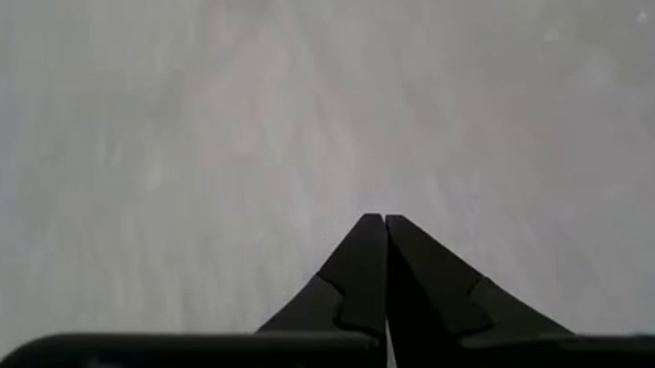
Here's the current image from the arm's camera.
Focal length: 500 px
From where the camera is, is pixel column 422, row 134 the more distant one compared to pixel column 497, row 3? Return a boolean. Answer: False
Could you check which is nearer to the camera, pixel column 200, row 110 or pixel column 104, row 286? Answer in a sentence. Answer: Of pixel column 104, row 286 and pixel column 200, row 110, the one nearer the lens is pixel column 104, row 286.
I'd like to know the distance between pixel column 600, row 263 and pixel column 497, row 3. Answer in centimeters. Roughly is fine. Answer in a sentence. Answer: The distance from pixel column 600, row 263 to pixel column 497, row 3 is 9 cm.
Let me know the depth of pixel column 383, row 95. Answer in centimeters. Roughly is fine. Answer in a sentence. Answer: Relative to the camera, pixel column 383, row 95 sits at a depth of 14 cm.
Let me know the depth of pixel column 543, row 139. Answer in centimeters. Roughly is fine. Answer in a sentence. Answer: In camera coordinates, pixel column 543, row 139 has a depth of 14 cm.
